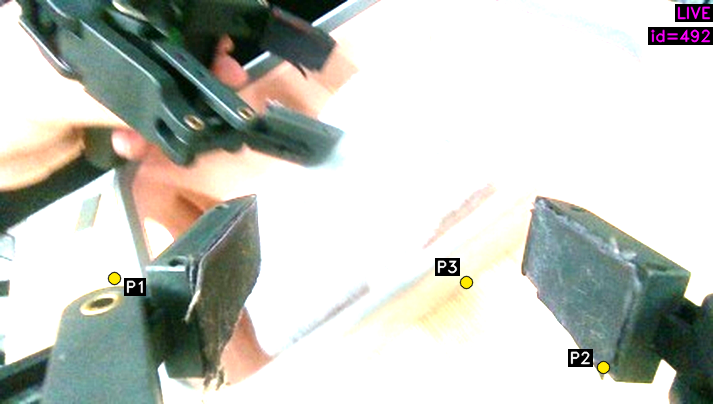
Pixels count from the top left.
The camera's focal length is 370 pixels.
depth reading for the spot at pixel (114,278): 29.6 cm
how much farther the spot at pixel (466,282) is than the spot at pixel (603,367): 14.8 cm
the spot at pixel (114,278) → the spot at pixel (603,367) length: 33.4 cm
